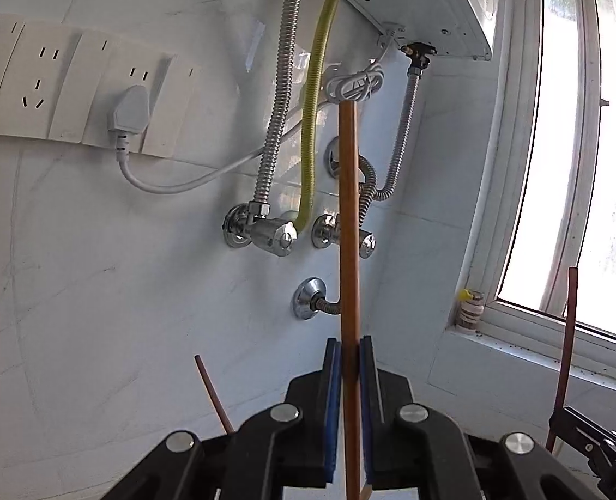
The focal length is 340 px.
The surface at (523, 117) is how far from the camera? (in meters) That's 0.532 m.
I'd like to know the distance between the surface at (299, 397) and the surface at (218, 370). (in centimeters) Roughly 33.8 cm.
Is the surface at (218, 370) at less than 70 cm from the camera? yes
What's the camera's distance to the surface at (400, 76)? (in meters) 0.513 m from the camera.
